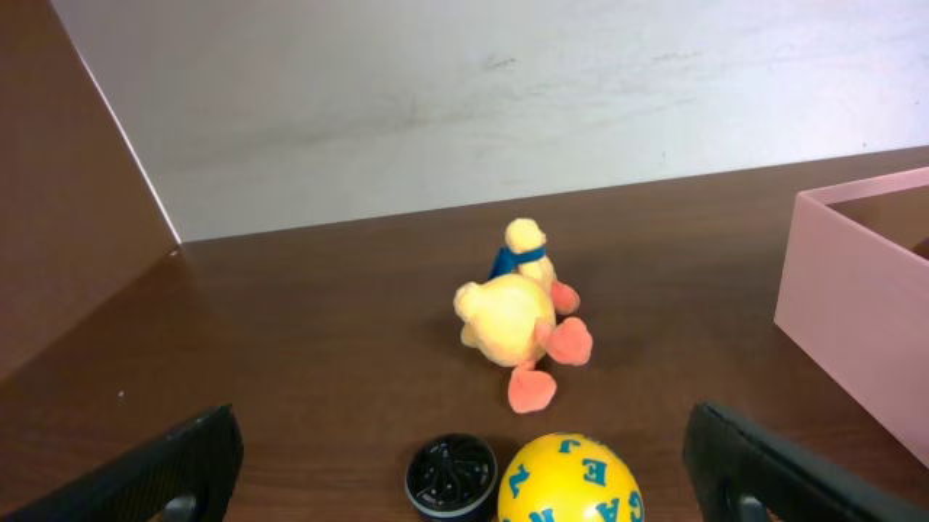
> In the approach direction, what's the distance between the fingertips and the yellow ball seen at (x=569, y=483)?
2.9 in along the approach axis.
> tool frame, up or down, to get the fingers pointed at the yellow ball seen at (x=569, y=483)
It's down.
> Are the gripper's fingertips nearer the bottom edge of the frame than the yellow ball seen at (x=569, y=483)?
No.
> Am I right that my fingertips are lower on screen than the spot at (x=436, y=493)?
No.
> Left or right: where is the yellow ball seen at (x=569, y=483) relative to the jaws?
Pretty sure it's right.
